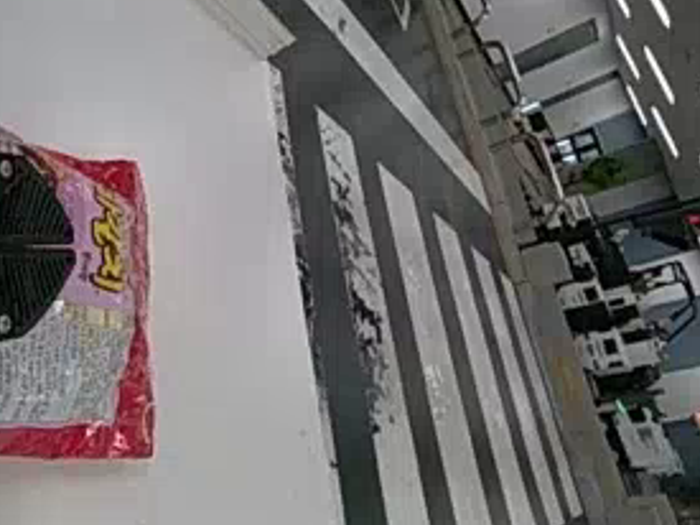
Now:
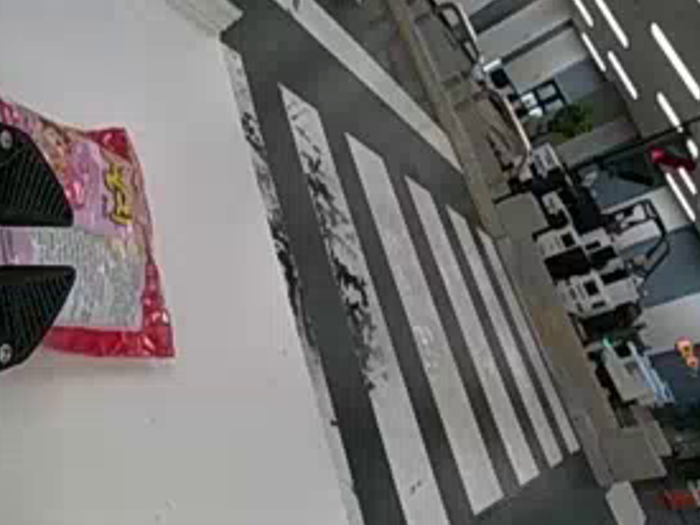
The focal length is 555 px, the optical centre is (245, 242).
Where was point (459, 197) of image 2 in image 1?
[485, 239]
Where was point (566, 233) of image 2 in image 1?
[590, 286]
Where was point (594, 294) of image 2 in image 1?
[612, 352]
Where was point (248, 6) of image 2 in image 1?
[299, 30]
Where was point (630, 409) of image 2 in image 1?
[637, 476]
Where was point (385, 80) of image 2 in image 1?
[422, 112]
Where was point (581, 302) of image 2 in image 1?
[598, 359]
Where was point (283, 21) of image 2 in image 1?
[329, 44]
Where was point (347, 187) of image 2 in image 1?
[373, 219]
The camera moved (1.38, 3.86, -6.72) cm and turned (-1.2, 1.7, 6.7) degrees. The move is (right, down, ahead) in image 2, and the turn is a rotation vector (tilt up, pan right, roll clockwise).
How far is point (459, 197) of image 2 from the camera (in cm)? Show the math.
Same point in image 1: (485, 239)
Lens distortion: small
Without the rotation = (485, 239) rotated by (1.2, -1.7, -6.7) degrees = (463, 201)
Shift in x = 463 - 459 = 4 px, too small to triangulate
Depth by eye ≈ 561.7 cm
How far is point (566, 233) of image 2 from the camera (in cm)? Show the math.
Same point in image 1: (590, 286)
Lens distortion: small
Without the rotation = (590, 286) rotated by (1.2, -1.7, -6.7) degrees = (569, 235)
Shift in x = 569 - 566 = 3 px, too small to triangulate
Depth by eye ≈ 810.5 cm
